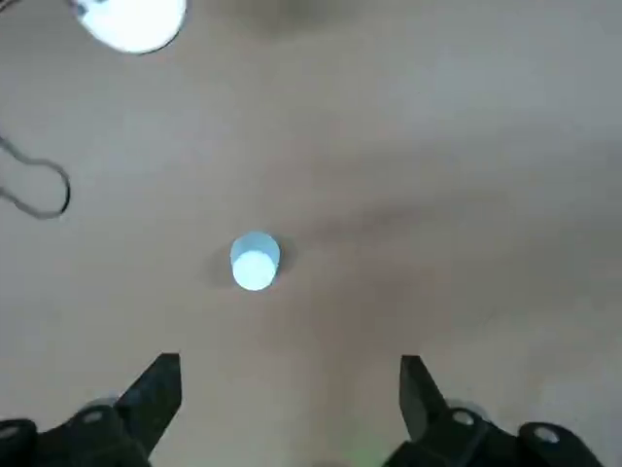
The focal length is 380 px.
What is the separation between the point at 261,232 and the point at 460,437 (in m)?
0.515

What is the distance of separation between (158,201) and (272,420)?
1.379 ft

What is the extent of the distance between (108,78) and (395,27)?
0.411 m

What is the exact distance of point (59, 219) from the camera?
54.3 centimetres

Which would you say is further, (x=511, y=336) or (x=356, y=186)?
(x=511, y=336)

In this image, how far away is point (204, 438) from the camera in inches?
25.68

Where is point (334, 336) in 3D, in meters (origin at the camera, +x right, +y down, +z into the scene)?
(0.038, 0.165, 0.642)

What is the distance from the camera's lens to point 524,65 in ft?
1.912

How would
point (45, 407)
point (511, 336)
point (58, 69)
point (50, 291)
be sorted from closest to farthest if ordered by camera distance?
point (58, 69)
point (50, 291)
point (45, 407)
point (511, 336)

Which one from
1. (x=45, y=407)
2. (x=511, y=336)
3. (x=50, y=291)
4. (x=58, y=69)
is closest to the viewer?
(x=58, y=69)

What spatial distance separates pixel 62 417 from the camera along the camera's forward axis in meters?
0.610

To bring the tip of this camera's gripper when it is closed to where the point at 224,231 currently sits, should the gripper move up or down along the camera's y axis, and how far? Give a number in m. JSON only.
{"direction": "up", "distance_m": 0.063}

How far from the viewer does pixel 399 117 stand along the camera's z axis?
57.5 cm

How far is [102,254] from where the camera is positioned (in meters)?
0.562

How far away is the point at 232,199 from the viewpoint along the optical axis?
570 millimetres

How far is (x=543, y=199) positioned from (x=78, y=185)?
737 mm

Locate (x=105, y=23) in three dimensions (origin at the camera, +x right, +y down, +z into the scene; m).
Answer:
(-0.271, -0.281, 0.488)

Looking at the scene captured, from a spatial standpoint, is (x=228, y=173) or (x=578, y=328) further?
(x=578, y=328)

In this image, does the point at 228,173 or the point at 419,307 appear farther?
the point at 419,307

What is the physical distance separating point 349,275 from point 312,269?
0.062 metres

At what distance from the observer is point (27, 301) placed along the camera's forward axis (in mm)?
562

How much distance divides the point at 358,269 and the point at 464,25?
0.404 m

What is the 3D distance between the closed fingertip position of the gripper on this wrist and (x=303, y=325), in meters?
0.483

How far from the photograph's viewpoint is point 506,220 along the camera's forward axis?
637mm

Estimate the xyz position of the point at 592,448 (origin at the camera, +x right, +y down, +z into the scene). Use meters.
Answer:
(0.576, 0.431, 0.773)

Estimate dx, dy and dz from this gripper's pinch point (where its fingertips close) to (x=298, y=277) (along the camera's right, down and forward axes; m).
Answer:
(-0.014, 0.012, 0.455)

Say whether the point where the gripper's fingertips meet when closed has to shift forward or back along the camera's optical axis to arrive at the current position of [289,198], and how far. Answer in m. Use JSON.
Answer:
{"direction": "forward", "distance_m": 0.425}
